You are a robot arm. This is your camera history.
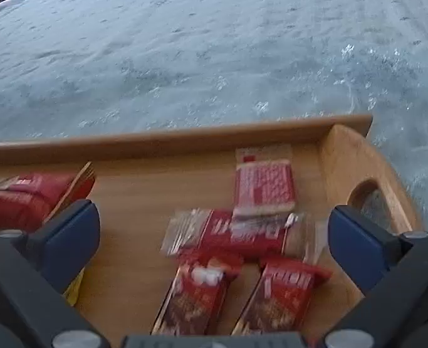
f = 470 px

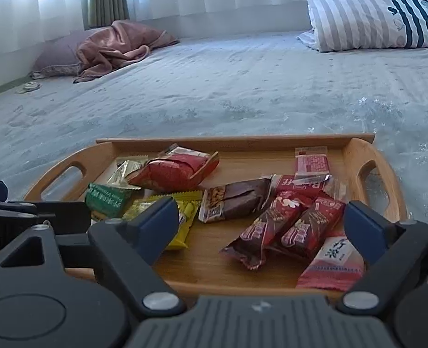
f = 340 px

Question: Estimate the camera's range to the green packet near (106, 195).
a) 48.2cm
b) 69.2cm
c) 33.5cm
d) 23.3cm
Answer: c

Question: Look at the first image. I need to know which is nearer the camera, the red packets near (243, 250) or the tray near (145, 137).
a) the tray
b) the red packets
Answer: b

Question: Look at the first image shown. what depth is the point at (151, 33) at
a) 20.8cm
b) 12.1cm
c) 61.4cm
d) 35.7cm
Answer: c

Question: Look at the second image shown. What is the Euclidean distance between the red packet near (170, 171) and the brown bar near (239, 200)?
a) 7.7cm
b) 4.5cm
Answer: a

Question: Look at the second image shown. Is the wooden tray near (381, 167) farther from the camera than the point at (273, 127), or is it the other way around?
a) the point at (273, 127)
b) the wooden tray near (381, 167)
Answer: a

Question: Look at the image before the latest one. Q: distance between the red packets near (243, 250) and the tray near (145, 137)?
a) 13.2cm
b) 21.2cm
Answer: a

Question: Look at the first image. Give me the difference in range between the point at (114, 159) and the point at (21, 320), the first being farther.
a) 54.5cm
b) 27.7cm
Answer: b

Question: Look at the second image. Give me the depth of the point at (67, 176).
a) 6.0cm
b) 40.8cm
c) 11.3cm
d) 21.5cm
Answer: b

